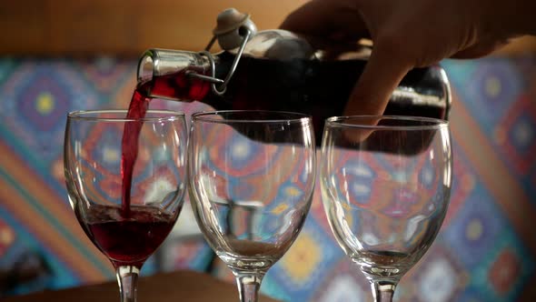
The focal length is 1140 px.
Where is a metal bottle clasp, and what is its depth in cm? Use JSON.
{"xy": [227, 40], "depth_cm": 76.3}
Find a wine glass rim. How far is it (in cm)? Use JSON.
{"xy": [367, 125], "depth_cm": 55.8}
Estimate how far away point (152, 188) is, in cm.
62.1
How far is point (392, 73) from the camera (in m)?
0.723
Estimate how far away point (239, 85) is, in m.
0.763
